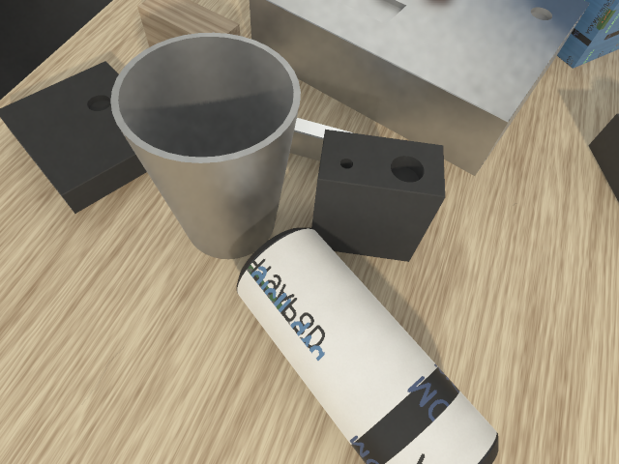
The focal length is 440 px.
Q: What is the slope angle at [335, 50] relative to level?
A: 90°
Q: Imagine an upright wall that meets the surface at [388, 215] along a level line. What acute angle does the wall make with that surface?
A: 0°
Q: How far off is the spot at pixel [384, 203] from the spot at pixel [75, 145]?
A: 19.7 centimetres
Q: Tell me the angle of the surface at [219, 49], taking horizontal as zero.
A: 83°
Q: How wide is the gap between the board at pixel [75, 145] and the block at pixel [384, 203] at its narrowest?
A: 10.1 centimetres
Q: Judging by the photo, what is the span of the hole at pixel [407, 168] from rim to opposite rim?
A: 1.7 centimetres
